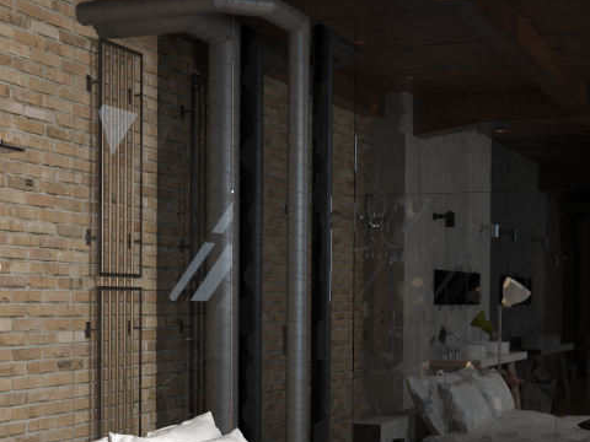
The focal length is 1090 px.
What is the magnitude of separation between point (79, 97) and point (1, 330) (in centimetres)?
111

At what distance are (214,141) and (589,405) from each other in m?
2.54

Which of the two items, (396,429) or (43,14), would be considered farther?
(396,429)

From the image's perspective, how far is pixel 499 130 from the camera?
634 cm

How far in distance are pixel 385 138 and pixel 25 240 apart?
9.14 feet

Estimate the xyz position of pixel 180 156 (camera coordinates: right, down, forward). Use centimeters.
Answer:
(-57, -32, 556)

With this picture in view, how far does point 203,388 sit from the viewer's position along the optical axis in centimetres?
569

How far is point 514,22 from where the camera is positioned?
6.35 m

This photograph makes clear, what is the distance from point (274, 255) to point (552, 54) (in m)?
2.09

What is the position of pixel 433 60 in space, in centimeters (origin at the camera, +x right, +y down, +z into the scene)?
(82, -95, 654)

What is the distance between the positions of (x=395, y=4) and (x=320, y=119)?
826 mm

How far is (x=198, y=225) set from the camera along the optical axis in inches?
224

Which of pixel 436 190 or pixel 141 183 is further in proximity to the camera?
pixel 436 190

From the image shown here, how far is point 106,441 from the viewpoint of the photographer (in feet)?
15.0

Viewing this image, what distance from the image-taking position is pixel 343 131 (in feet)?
22.2

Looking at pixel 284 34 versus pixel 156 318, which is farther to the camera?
pixel 284 34

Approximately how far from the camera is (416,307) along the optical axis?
6482 mm

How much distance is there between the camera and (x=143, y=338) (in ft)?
17.1

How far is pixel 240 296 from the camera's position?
699cm

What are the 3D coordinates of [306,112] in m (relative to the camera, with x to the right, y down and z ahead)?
(0.07, -0.65, 6.66)

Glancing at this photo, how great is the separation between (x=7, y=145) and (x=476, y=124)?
2982 millimetres

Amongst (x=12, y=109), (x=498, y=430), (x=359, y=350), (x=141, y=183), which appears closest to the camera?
(x=12, y=109)

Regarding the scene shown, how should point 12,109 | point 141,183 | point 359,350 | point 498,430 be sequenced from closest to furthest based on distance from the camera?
1. point 12,109
2. point 141,183
3. point 498,430
4. point 359,350
